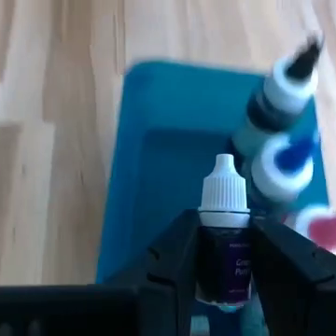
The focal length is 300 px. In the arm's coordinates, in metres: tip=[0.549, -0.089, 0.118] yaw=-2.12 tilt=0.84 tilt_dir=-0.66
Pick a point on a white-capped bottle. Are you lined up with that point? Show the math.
White-capped bottle: at (224, 234)
Going straight down, the gripper lands at: (226, 220)
Offset right in the image: about -0.004 m
Offset up in the image: about -0.009 m
Image right, in the arm's axes = (cos(yaw), sin(yaw)) = (cos(-2.12), sin(-2.12)) = (-0.522, -0.853)
Image up, in the arm's axes = (-sin(yaw), cos(yaw)) = (0.853, -0.522)
Move = offset right * image right + offset up * image up = -0.004 * (-0.522, -0.853) + (-0.009) * (0.853, -0.522) = (-0.006, 0.008) m
New position = tip + move = (0.549, -0.089) + (-0.006, 0.008) = (0.543, -0.081) m
Distance to move = sqrt((-0.006)^2 + 0.008^2) = 0.010 m
Lined up (within 0.02 m)? 0.010 < 0.02, so yes
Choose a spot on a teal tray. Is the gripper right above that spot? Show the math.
Teal tray: at (164, 159)
Going straight down, the gripper lands at: (226, 220)
Offset right in the image: about -0.023 m
Offset up in the image: about 0.082 m
Image right, in the arm's axes = (cos(yaw), sin(yaw)) = (cos(-2.12), sin(-2.12)) = (-0.522, -0.853)
Image up, in the arm's axes = (-sin(yaw), cos(yaw)) = (0.853, -0.522)
Move = offset right * image right + offset up * image up = -0.023 * (-0.522, -0.853) + 0.082 * (0.853, -0.522) = (0.082, -0.023) m
New position = tip + move = (0.549, -0.089) + (0.082, -0.023) = (0.631, -0.112) m
Distance to move = sqrt(0.082^2 + (-0.023)^2) = 0.085 m
Lined up (within 0.02 m)? 0.085 >= 0.02, so no
